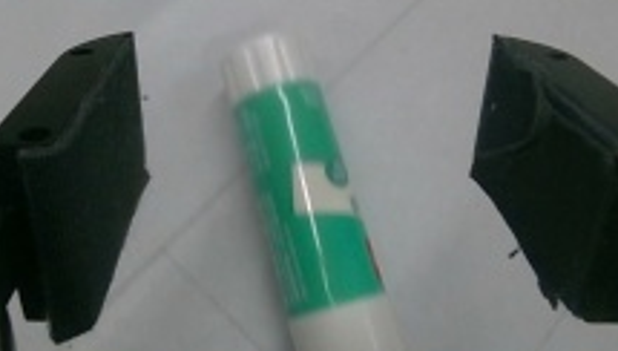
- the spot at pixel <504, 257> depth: 7.1 inches
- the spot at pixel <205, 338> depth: 6.4 inches
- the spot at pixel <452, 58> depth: 7.7 inches
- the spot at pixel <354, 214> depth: 6.1 inches
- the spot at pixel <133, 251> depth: 6.5 inches
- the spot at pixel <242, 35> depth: 7.4 inches
